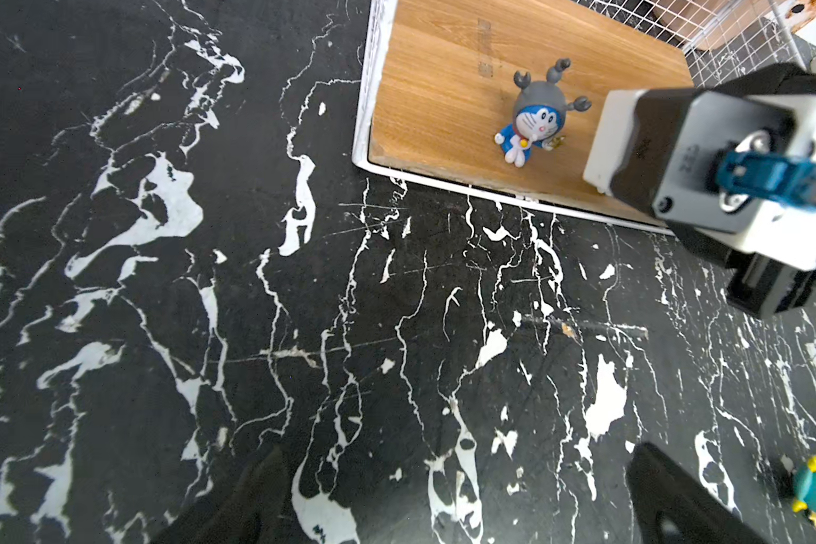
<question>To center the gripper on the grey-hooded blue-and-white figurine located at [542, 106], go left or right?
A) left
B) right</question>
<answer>B</answer>
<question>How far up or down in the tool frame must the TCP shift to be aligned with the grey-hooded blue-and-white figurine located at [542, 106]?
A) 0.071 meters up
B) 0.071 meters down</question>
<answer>A</answer>
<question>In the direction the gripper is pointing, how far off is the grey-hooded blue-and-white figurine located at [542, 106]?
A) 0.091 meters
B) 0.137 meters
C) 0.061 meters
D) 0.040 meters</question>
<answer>B</answer>
